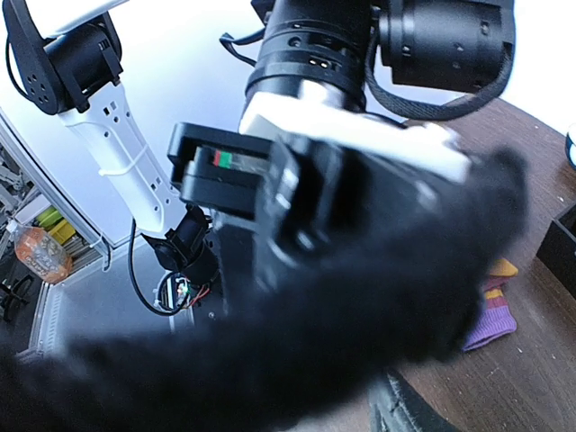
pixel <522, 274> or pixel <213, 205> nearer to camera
pixel <213, 205>
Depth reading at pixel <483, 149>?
19.5 inches
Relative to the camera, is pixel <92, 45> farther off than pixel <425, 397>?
no
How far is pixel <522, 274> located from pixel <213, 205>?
16.1 inches
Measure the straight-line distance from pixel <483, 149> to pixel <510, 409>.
17.7 inches
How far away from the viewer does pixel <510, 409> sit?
8.8 inches
